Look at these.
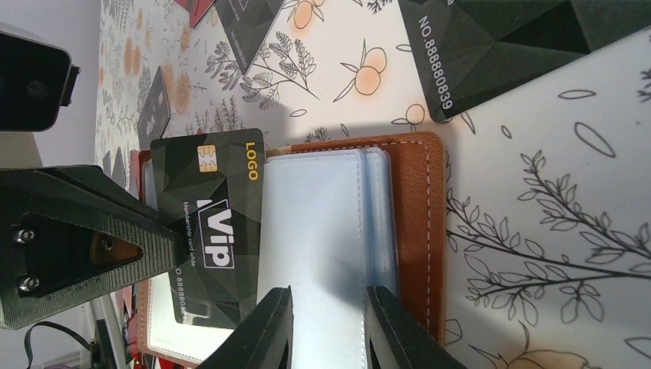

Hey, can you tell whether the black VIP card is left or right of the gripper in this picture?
left
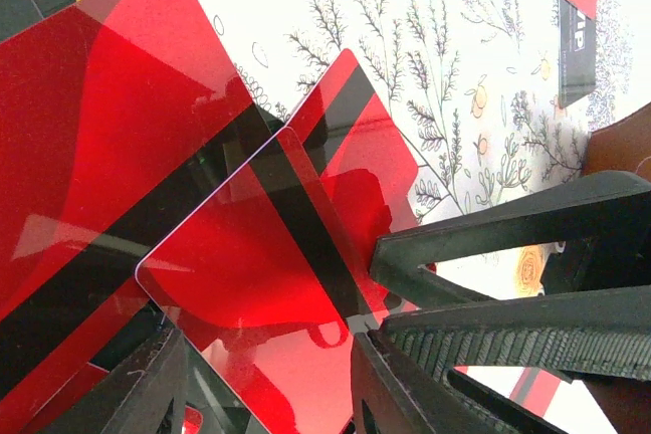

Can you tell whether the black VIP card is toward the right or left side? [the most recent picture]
right
